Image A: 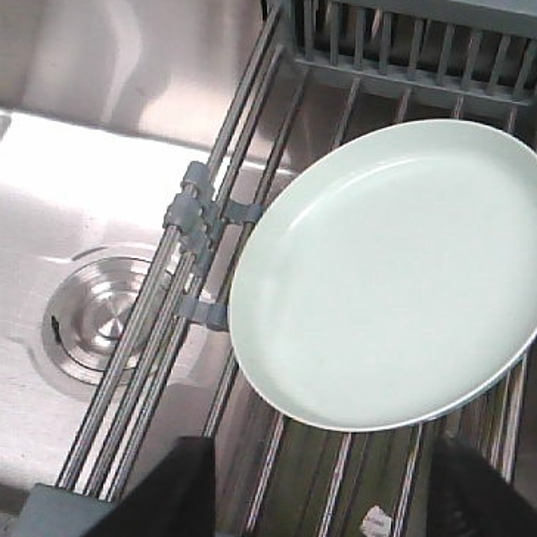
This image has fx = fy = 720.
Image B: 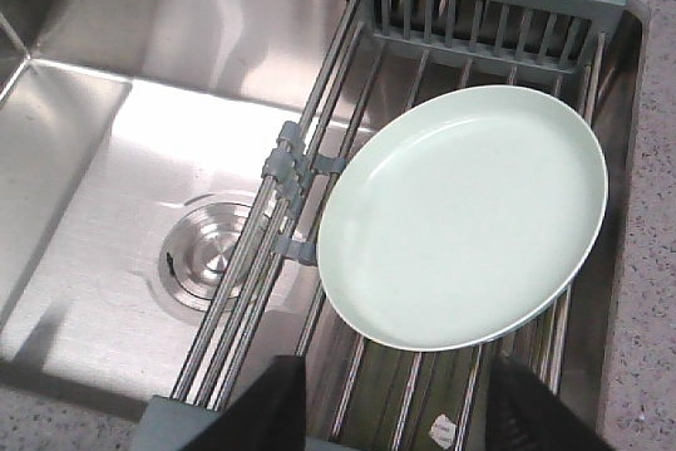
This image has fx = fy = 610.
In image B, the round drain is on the left.
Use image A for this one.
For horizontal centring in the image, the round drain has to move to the right.
